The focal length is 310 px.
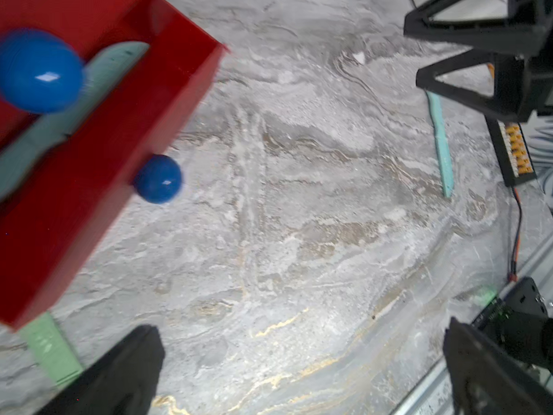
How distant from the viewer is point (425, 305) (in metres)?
0.412

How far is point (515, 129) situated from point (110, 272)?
2.097ft

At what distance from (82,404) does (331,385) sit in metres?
0.334

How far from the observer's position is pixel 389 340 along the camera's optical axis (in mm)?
389

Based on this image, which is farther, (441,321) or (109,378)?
(441,321)

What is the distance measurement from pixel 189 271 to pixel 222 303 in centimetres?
4.5

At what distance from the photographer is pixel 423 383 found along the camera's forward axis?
39.9cm

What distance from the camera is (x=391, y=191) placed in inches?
16.19

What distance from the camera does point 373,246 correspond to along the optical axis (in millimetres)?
393

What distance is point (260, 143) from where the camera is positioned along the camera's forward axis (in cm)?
35.5

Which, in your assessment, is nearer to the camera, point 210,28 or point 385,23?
point 210,28

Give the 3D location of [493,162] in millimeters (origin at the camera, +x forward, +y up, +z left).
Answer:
(496, 74, -381)

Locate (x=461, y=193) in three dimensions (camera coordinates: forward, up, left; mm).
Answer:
(459, 22, -293)

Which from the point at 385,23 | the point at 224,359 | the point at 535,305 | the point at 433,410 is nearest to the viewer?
the point at 224,359

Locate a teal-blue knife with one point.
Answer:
(30, 147)

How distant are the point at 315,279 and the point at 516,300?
35.1 cm

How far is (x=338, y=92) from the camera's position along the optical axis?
1.308ft

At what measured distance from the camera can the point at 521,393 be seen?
6.5 cm
